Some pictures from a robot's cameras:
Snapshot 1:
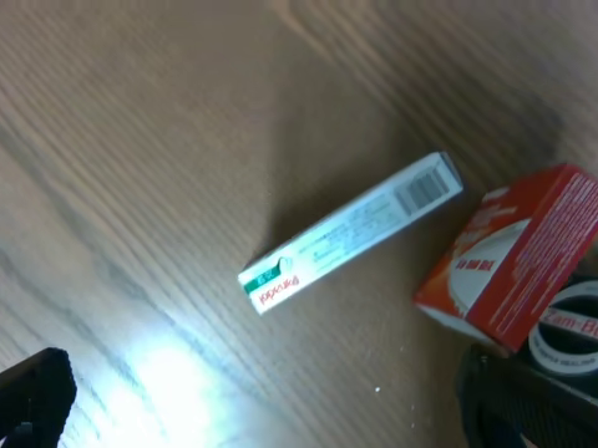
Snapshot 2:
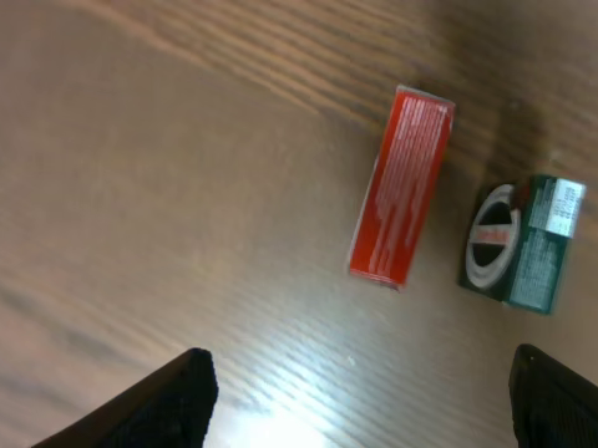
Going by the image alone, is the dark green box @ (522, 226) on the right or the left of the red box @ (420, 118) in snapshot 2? right
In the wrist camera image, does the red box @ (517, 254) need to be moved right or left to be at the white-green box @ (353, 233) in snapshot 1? left
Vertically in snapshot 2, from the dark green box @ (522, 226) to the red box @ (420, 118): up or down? up
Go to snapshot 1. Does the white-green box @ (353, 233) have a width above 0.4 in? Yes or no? yes
